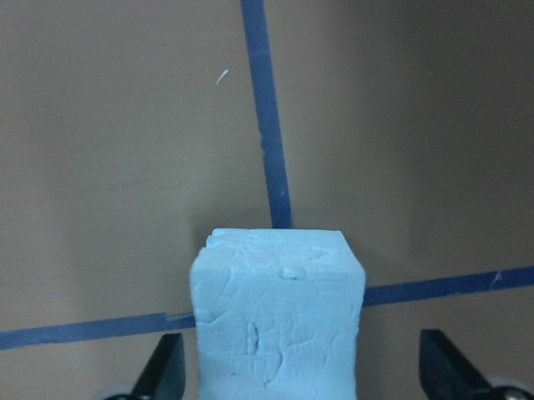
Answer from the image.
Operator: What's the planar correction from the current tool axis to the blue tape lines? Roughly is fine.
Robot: 1 centimetre to the left / 9 centimetres up
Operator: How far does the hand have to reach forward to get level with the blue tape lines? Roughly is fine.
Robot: 3 centimetres
